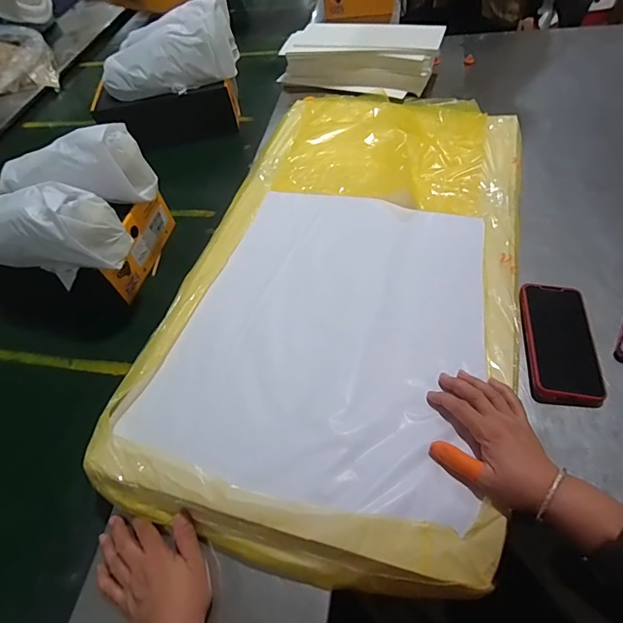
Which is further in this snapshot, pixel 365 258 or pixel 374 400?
pixel 365 258

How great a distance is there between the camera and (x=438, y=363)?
49.5cm

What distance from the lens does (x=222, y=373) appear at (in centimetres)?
50.6

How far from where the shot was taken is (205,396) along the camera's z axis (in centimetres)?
48.7

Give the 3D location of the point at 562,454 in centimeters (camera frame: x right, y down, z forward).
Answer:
(29.5, 16.8, 47.5)

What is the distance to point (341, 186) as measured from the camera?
0.698 metres

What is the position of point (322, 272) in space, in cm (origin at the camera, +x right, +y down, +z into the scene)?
(1.6, -5.6, 58.6)

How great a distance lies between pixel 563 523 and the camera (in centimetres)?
36.3

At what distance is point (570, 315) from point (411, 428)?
0.299 m

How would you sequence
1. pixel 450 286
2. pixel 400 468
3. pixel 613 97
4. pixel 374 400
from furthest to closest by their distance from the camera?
pixel 613 97 > pixel 450 286 > pixel 374 400 > pixel 400 468

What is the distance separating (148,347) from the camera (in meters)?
0.542

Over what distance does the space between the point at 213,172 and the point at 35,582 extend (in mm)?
888

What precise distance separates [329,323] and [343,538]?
25.3cm

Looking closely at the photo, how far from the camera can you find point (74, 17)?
1.759 meters

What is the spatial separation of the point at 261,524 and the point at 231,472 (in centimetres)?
6.1

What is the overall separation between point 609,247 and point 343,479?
550 millimetres

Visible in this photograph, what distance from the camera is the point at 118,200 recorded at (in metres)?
0.673

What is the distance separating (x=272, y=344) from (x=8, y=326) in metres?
0.524

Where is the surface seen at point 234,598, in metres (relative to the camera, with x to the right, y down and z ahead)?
(-0.081, 0.304, 0.427)

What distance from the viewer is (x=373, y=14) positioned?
1230 mm

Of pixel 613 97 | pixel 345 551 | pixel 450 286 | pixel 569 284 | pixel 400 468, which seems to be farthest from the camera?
pixel 613 97

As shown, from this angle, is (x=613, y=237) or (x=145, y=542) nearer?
(x=145, y=542)

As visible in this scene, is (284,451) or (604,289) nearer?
(284,451)
